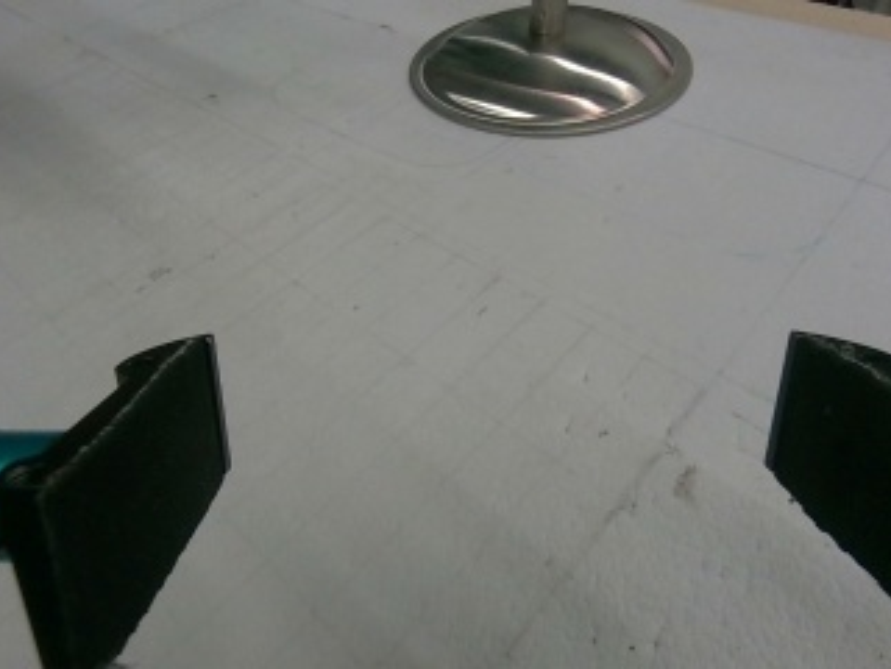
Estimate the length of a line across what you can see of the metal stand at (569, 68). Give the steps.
True size ≈ 14.2 cm
Edge pixels: (413, 68), (691, 68)
Size in pixels = 691 - 413 = 278 px
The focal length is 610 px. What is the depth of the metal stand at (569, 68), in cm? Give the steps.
Distance from the camera = focal length × true size / size in pixels = 610 × 14.2 / 278 = 31.2 cm
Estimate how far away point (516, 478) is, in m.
0.17
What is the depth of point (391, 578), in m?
0.15
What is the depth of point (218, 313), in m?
0.21
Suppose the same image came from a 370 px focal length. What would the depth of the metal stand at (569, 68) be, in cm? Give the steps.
Distance from the camera = focal length × true size / size in pixels = 370 × 14.2 / 278 = 18.9 cm
